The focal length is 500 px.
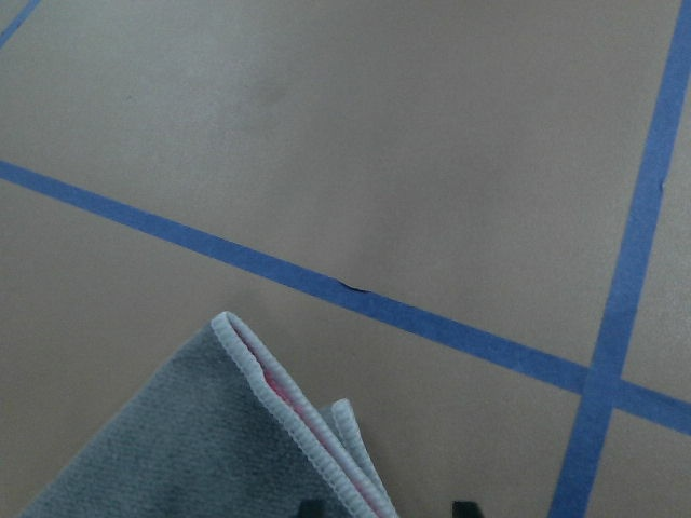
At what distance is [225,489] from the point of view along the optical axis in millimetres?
172

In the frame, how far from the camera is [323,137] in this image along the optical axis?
0.788 feet

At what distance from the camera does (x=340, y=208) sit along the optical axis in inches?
8.72

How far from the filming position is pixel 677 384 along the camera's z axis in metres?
0.164

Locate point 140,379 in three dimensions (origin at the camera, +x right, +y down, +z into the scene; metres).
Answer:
(-0.086, 0.051, 0.209)

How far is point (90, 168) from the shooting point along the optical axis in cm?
26.7

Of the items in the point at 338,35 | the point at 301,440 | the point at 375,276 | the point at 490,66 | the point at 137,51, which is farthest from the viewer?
the point at 137,51

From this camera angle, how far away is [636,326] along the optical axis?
0.174m

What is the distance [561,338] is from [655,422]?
0.038m

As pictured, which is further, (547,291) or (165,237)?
(165,237)

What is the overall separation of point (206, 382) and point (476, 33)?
20.4 cm

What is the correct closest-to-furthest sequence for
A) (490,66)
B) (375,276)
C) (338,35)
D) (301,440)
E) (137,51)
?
(301,440) → (375,276) → (490,66) → (338,35) → (137,51)

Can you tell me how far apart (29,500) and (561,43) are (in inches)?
11.91

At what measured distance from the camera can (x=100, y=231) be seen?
247mm

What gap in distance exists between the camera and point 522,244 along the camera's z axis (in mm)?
196

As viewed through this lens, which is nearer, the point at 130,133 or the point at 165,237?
the point at 165,237

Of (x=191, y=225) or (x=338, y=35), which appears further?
(x=338, y=35)

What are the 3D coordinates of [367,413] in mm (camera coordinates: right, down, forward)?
(8, 57, 182)

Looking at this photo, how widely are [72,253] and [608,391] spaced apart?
9.50 inches

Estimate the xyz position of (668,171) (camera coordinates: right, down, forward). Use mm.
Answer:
(127, -34, 195)

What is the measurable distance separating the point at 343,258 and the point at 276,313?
0.036 meters

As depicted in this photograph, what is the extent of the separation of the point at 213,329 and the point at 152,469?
54mm

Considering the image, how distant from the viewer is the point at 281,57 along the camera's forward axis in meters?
0.270
